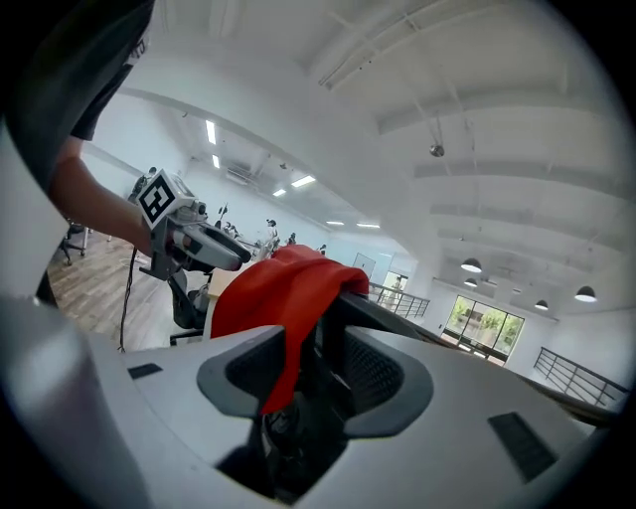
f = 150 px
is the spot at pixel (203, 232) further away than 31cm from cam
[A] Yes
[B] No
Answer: B
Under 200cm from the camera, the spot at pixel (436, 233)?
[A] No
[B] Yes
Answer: A
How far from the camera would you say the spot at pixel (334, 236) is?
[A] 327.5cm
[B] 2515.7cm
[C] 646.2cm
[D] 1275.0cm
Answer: C
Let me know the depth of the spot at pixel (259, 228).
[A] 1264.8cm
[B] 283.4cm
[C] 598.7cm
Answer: C
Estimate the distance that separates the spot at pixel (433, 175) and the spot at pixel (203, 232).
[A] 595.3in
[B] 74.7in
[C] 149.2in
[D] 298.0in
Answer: C
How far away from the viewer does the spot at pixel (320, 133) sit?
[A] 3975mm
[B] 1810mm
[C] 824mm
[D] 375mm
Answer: B
